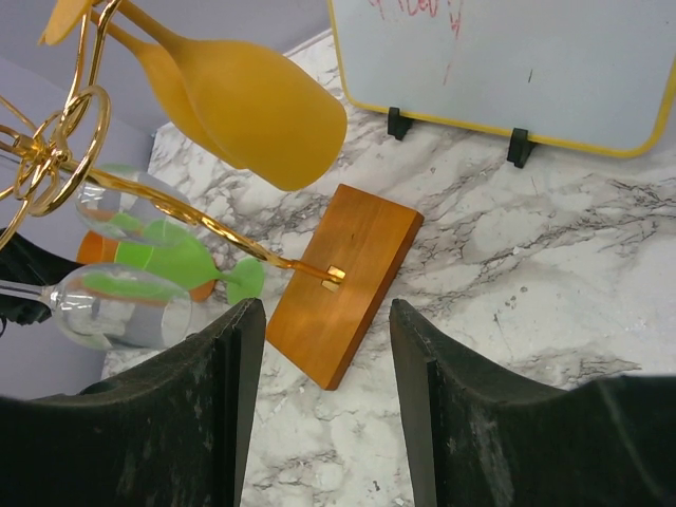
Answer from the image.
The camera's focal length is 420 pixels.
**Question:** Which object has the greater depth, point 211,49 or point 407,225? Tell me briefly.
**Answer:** Farther: point 407,225

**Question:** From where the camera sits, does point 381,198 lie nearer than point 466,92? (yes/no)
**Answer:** no

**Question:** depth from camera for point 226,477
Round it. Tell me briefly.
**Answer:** 0.10 metres, roughly.

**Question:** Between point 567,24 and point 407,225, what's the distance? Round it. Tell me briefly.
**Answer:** roughly 0.22 metres

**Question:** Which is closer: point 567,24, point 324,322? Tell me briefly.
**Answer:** The nearer one is point 567,24.

